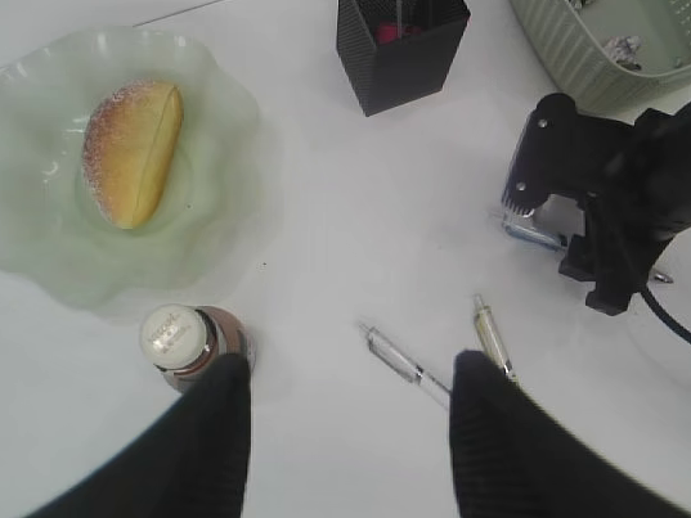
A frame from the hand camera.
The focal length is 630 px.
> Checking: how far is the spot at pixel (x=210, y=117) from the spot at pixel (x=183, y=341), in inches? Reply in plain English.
A straight line from the spot at pixel (x=210, y=117) to the spot at pixel (x=183, y=341) would be 9.4 inches long.
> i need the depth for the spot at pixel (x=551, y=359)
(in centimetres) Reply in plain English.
The estimated depth of the spot at pixel (x=551, y=359) from the camera is 49.1 centimetres.
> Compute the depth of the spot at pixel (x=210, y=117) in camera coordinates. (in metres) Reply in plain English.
The camera is separated from the spot at pixel (x=210, y=117) by 0.503 metres.
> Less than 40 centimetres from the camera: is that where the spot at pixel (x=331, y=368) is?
nope
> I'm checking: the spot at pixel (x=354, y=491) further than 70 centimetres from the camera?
nope
